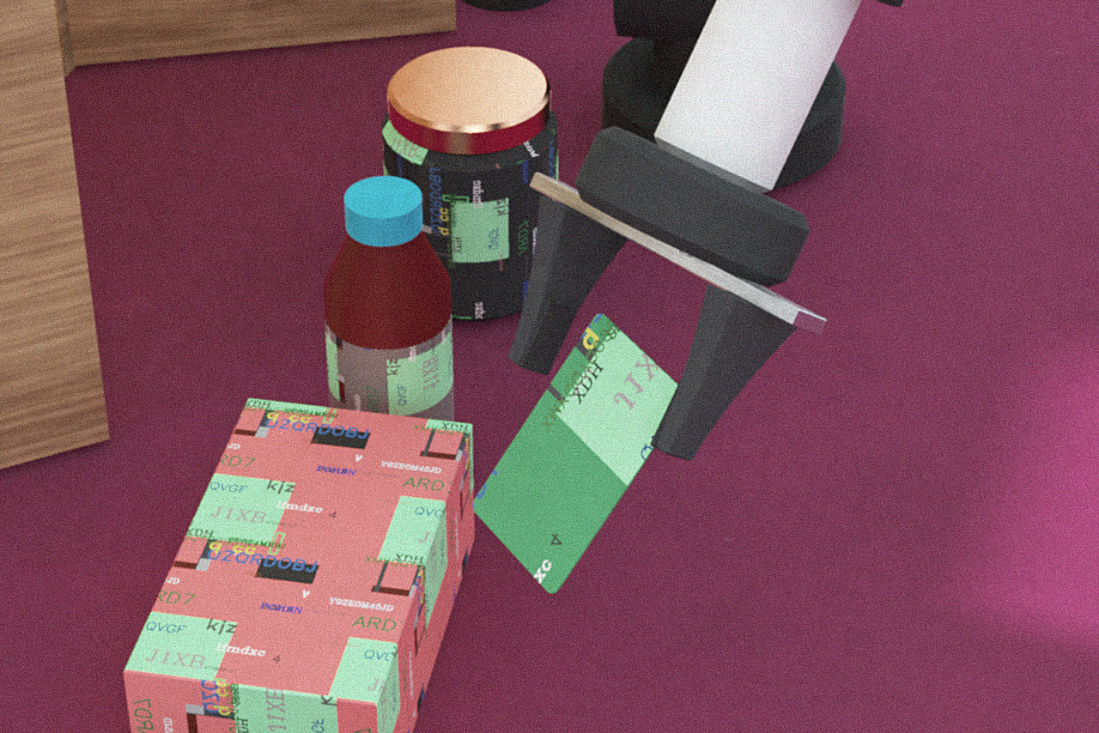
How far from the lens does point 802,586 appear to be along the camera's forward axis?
1.03 m

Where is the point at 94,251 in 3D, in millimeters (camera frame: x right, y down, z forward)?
(-213, -54, 1222)

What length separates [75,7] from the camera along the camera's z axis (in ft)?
4.38

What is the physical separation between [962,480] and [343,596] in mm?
290

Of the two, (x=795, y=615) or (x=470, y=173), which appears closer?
(x=795, y=615)

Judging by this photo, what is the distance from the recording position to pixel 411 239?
1.01 m

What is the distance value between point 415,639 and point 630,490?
160 millimetres

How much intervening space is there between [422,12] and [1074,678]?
556 mm

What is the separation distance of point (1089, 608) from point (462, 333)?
0.31m

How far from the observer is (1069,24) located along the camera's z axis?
1396mm

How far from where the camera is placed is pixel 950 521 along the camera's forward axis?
3.498 ft

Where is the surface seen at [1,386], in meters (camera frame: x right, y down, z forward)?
(-0.224, 0.008, 1.065)

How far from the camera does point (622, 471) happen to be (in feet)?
2.93

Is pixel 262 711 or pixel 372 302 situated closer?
pixel 262 711

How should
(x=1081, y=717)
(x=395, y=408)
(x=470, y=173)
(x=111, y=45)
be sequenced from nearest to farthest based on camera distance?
(x=1081, y=717) < (x=395, y=408) < (x=470, y=173) < (x=111, y=45)

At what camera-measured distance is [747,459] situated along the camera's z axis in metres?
1.10

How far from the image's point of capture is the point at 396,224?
1.00 meters

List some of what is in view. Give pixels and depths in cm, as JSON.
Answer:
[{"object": "jar", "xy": [475, 167], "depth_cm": 112.3}, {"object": "box", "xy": [310, 578], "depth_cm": 94.7}]
